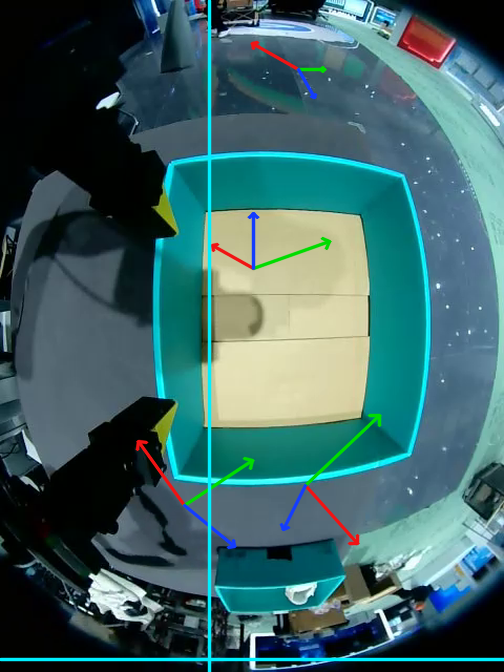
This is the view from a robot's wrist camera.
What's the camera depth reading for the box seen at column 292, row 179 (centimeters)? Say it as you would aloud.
Twenty-four centimetres.

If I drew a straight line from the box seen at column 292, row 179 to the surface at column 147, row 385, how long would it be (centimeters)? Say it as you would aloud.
Thirty-nine centimetres.

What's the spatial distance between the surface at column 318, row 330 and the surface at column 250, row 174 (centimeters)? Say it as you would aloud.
Twenty-four centimetres.

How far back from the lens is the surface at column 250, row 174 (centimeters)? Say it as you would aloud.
Twenty-three centimetres.

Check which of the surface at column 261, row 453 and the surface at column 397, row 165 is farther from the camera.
The surface at column 397, row 165.

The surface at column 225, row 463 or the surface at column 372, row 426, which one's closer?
The surface at column 225, row 463.

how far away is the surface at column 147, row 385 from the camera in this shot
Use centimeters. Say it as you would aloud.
Thirty-four centimetres.

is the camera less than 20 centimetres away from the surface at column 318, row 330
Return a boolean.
False

